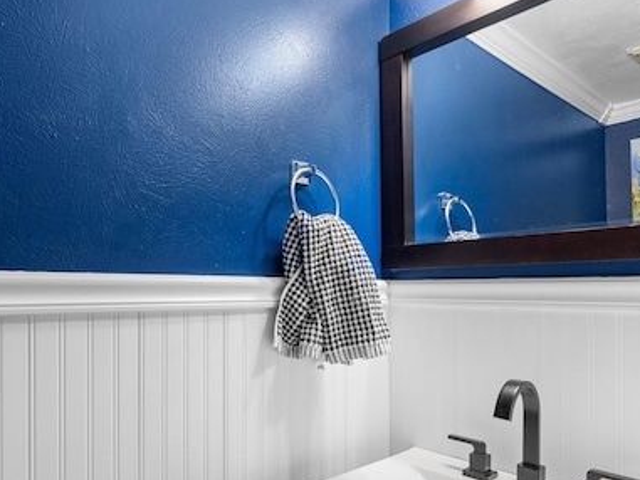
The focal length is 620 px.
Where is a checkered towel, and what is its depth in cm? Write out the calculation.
Location: (328, 294)
Edge pixels: (311, 215), (345, 363)
Span in pixels = √((345 − 311)² + (363 − 215)²) = 152 px
True span ≈ 33.0 cm
Distance = focal length × true span ÷ span in pixels = 620 × 33.0 ÷ 152 = 134.6 cm
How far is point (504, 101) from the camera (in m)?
1.481
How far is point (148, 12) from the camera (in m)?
1.203
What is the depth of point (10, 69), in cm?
105.4
